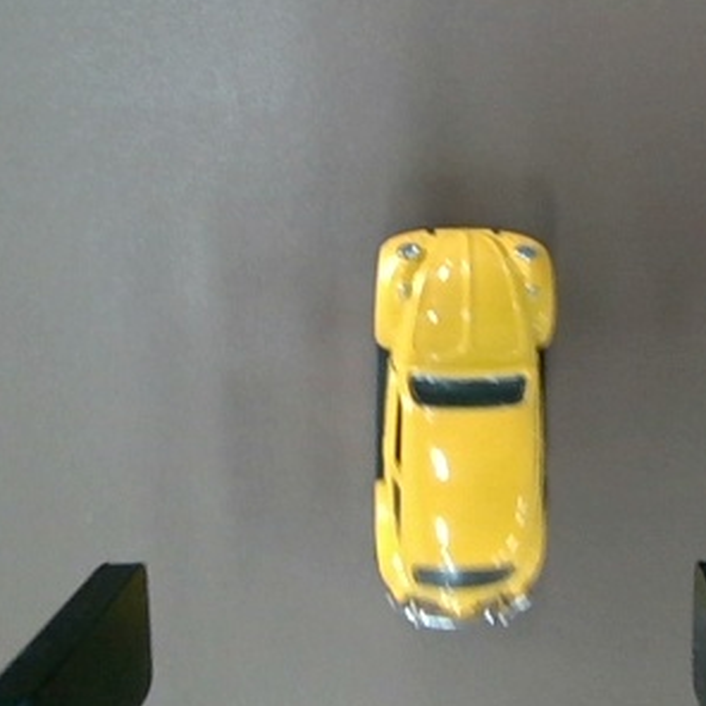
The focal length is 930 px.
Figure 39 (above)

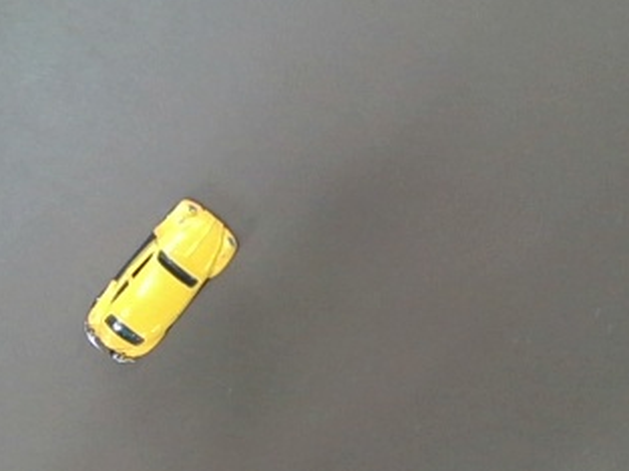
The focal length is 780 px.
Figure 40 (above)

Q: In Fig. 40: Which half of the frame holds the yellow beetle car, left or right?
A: left
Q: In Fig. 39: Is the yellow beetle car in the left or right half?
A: right
